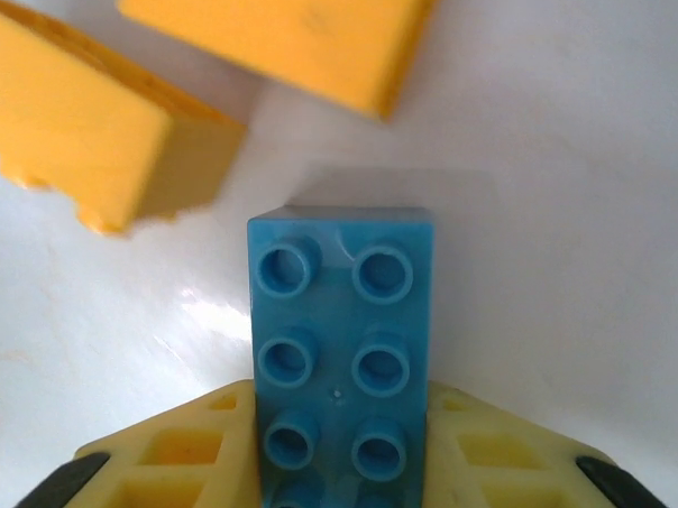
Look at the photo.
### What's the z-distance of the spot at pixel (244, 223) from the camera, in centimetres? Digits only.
9.6

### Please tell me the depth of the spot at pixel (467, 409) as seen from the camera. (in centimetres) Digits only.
8.0

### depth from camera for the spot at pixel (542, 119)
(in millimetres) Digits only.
82

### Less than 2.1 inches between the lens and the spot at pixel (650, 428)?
no

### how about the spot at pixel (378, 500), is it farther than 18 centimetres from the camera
no

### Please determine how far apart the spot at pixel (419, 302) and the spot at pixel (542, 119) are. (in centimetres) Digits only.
4.3

